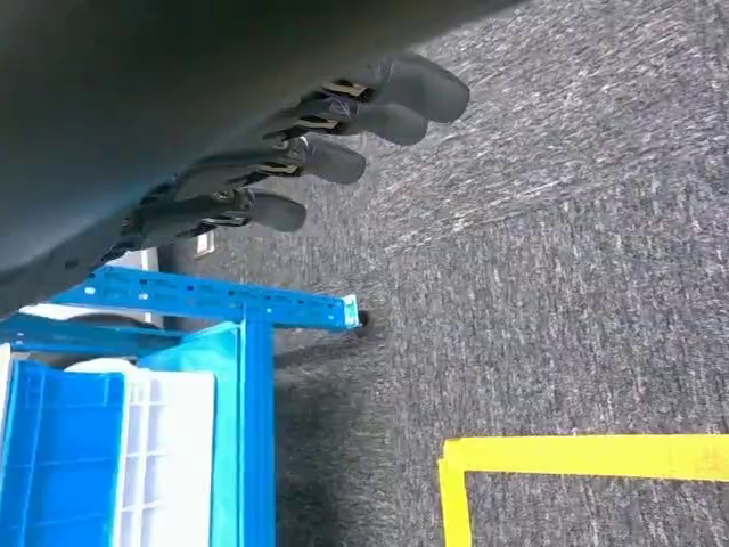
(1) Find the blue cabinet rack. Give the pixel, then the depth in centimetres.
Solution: <207, 301>, 44.5 cm
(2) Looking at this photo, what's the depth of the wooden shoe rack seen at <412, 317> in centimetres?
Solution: Not visible
